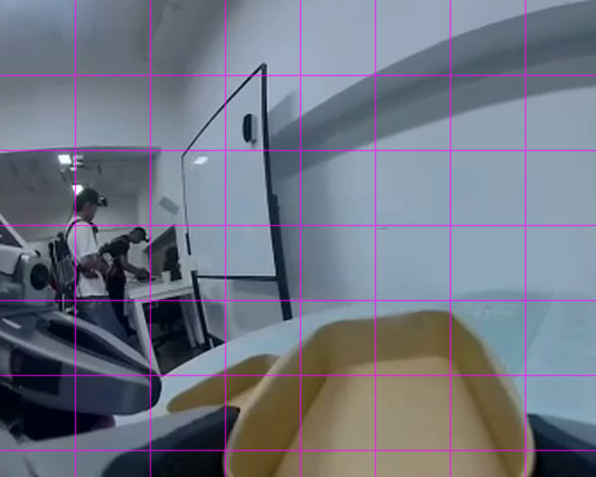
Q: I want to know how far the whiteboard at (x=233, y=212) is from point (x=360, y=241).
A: ~63.4 centimeters.
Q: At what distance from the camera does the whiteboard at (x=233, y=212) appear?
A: ~135.4 centimeters.
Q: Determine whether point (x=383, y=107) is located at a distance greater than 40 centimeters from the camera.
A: Yep.
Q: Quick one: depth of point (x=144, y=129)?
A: ~269.7 centimeters.
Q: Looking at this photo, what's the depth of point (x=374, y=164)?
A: ~102.3 centimeters.
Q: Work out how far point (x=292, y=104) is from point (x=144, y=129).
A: ~222.1 centimeters.
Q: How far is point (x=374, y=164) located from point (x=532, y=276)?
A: ~70.4 centimeters.
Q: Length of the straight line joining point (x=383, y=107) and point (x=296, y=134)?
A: ~48.2 centimeters.
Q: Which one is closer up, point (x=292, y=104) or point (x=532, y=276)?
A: Point (x=532, y=276).
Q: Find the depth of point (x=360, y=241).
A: ~110.5 centimeters.
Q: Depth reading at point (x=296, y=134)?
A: ~132.9 centimeters.
